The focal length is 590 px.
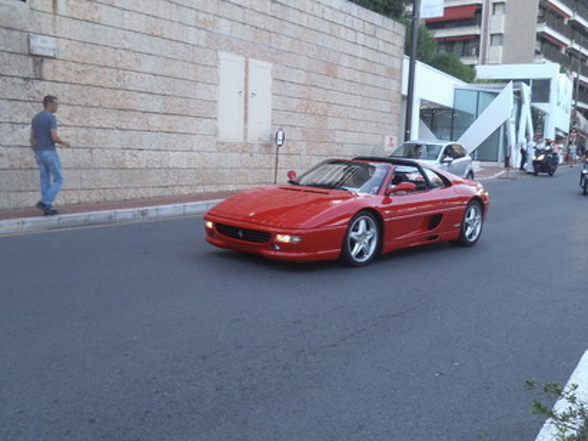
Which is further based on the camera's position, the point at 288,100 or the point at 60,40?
the point at 288,100

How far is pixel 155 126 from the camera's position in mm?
12660

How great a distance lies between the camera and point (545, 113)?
44.9 m

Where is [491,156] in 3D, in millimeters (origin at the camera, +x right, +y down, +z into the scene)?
(10952, -3536, 32622)

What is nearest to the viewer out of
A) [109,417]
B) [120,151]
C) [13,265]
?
[109,417]

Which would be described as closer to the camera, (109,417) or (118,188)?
(109,417)

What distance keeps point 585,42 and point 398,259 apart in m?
72.7

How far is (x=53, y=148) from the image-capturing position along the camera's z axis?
30.8 feet

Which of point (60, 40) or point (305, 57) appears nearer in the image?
point (60, 40)

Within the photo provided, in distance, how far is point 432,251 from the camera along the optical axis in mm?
8112

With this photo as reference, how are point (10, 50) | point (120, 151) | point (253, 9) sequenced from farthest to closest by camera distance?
1. point (253, 9)
2. point (120, 151)
3. point (10, 50)

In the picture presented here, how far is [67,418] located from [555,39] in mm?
63286

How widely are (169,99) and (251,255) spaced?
22.9 ft

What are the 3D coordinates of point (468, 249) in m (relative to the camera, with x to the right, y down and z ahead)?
(2.44, 0.41, 8.25)

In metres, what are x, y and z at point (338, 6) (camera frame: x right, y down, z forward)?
(1.37, -6.58, 18.10)

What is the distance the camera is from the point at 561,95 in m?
48.7

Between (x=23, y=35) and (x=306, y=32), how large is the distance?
341 inches

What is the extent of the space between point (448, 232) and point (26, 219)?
19.8 ft

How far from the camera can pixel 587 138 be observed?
6930 centimetres

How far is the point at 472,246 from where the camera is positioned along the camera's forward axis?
27.8 ft

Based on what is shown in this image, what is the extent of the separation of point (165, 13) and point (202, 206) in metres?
4.37

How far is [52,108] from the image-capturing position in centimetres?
947

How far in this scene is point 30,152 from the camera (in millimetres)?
10420
